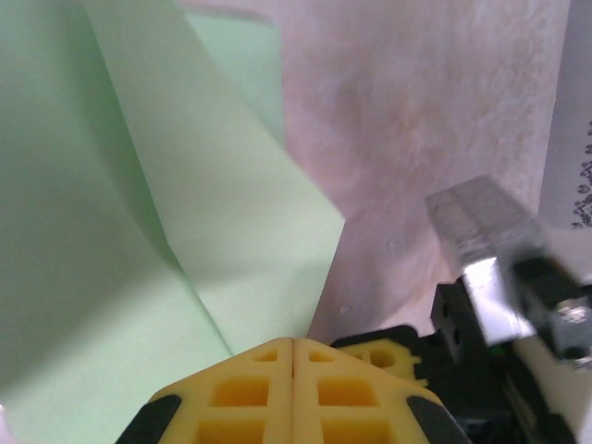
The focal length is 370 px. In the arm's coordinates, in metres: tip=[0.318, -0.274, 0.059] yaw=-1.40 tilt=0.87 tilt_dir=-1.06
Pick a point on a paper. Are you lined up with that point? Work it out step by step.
Paper: at (252, 230)
Where the gripper would land if lowered straight down: (198, 311)
Offset right in the picture ≈ 0.018 m
Offset up in the picture ≈ 0.026 m
Picture right, in the arm's axes = (cos(yaw), sin(yaw)) = (cos(-1.40), sin(-1.40)) = (0.170, -0.985)
Picture up, in the arm's axes = (-sin(yaw), cos(yaw)) = (0.985, 0.170)
Move = offset right × picture right + offset up × picture up = 0.018 × (0.170, -0.985) + 0.026 × (0.985, 0.170) = (0.029, -0.013) m
Target = tip + move = (0.318, -0.274) + (0.029, -0.013) = (0.347, -0.287) m
Distance to move = √(0.029² + (-0.013)²) = 0.032 m
Lined up (within 0.02 m)? 0.032 ≥ 0.02, so no
